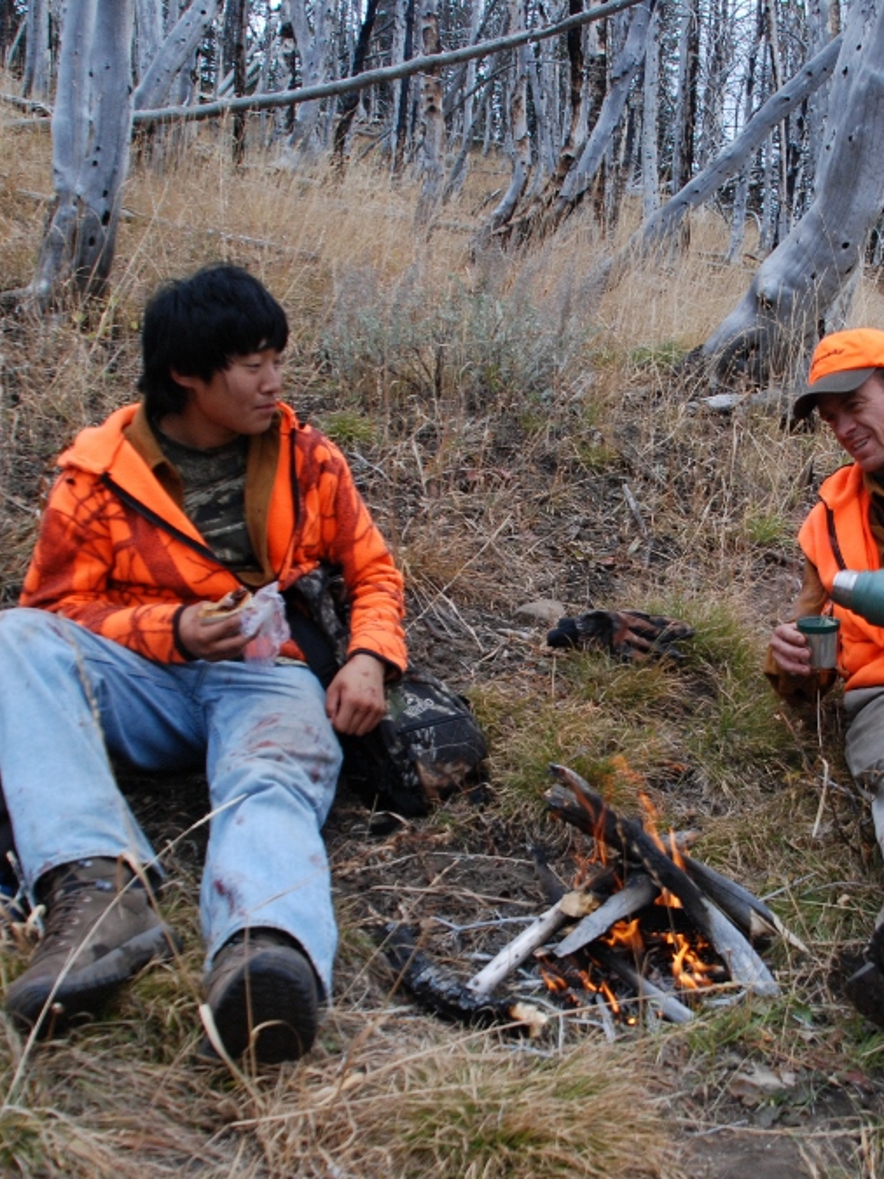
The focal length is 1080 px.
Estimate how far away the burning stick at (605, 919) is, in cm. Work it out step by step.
Endpoints: (560, 956), (649, 875)
Physical size ≈ 27.8 cm
Apparent size = √((649 − 560)² + (956 − 875)²) = 120 px
Distance from the camera = focal length × physical size ÷ apparent size = 1080 × 27.8 ÷ 120 = 250.2 cm
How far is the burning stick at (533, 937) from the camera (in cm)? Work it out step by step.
Endpoints: (469, 990), (590, 892)
Physical size ≈ 35.0 cm
Apparent size = √((590 − 469)² + (990 − 892)²) = 156 px
Distance from the camera = focal length × physical size ÷ apparent size = 1080 × 35.0 ÷ 156 = 242.3 cm
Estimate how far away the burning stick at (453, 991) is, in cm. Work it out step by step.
Endpoints: (378, 932), (540, 1034)
Physical size ≈ 39.5 cm
Apparent size = √((540 − 378)² + (1034 − 932)²) = 191 px
Distance from the camera = focal length × physical size ÷ apparent size = 1080 × 39.5 ÷ 191 = 223.4 cm
